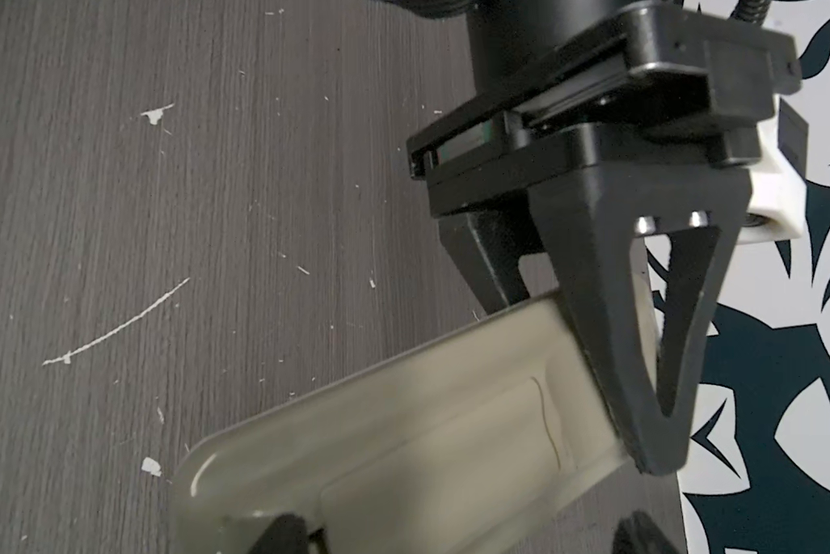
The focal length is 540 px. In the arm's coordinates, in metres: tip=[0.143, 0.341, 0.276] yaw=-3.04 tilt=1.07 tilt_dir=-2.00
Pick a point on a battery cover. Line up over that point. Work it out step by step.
Battery cover: pixel (438, 496)
Spot straight below the gripper: (400, 533)
Offset right in the image ≈ 0.008 m
Offset up in the image ≈ 0.006 m
Image right, in the arm's axes = (cos(yaw), sin(yaw)) = (cos(-3.04), sin(-3.04)) = (-0.995, -0.101)
Image up, in the arm's axes = (-sin(yaw), cos(yaw)) = (0.101, -0.995)
Move = offset right · image right + offset up · image up = 0.008 · (-0.995, -0.101) + 0.006 · (0.101, -0.995) = (-0.007, -0.007) m
Target = tip + move = (0.143, 0.341) + (-0.007, -0.007) = (0.136, 0.334) m
Distance to move = √((-0.007)² + (-0.007)²) = 0.010 m
Lined up to begin with (within 0.02 m)? 0.010 < 0.02, so yes
